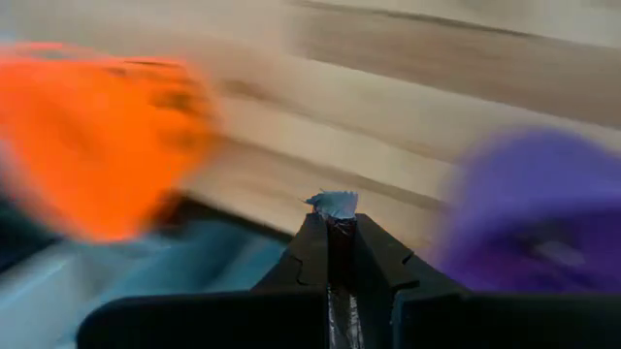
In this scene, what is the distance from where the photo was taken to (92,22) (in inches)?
12.00

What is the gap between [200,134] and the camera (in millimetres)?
286

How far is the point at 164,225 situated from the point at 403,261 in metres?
0.318

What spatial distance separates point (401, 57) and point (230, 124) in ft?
0.555

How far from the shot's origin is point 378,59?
0.229 metres

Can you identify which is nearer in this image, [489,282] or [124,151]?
[124,151]

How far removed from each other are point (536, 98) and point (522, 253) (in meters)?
0.120

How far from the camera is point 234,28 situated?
0.841ft

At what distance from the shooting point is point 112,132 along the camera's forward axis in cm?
20.3

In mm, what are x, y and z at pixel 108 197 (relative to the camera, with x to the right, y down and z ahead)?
(-161, 18, 240)

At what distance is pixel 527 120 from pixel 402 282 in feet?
0.680

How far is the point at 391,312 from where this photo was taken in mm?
61

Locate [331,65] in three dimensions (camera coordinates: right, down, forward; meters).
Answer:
(0.011, -0.085, 0.243)

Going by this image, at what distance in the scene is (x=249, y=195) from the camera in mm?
342

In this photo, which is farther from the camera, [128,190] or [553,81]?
[128,190]

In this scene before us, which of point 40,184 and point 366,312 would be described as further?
point 40,184

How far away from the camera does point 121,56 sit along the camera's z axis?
312 millimetres
